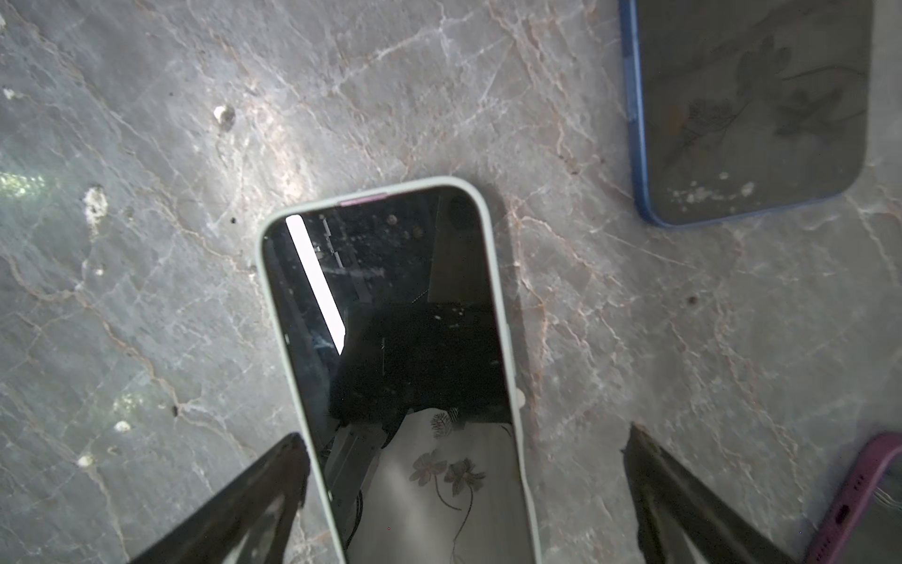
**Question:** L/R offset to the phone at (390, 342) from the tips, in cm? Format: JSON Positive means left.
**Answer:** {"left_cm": 2.3}

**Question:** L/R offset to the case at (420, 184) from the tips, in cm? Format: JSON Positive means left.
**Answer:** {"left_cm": 1.1}

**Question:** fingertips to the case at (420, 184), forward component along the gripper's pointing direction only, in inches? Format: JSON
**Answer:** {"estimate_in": 1.4}

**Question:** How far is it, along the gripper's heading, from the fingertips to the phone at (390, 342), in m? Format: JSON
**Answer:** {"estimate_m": 0.024}

